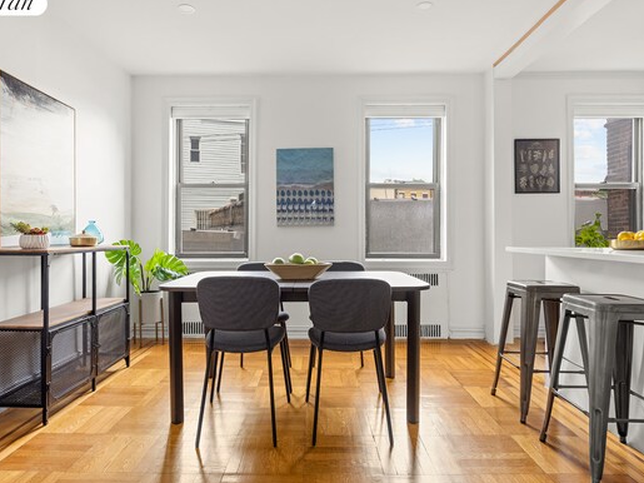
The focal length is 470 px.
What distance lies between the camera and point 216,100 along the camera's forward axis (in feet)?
16.4

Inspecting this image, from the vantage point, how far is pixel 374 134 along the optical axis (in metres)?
5.23

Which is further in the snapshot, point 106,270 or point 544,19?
point 106,270

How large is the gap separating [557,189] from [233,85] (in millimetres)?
3594

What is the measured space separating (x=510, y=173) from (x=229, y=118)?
3.01 metres

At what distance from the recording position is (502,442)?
8.43 feet

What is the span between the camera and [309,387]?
309 centimetres

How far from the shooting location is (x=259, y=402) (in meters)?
3.13

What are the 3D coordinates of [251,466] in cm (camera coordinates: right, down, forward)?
(-34, 109, 228)

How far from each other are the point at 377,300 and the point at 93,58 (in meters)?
3.48

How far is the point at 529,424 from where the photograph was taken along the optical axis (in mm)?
2809

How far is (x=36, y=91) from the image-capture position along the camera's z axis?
3259 mm

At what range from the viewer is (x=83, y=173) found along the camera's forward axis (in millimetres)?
3996

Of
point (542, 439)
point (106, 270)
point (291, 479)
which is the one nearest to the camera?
point (291, 479)

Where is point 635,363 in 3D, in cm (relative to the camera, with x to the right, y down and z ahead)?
(164, 64, 251)

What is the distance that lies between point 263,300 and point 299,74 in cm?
324

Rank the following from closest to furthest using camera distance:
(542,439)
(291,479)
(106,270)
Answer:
(291,479)
(542,439)
(106,270)

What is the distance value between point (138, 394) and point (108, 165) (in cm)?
229

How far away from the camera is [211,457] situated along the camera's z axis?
237 centimetres

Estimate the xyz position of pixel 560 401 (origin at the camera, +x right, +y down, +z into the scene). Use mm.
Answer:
(1618, 1080, 3246)

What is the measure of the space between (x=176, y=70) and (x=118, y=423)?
3.54m

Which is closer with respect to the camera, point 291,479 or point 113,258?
point 291,479
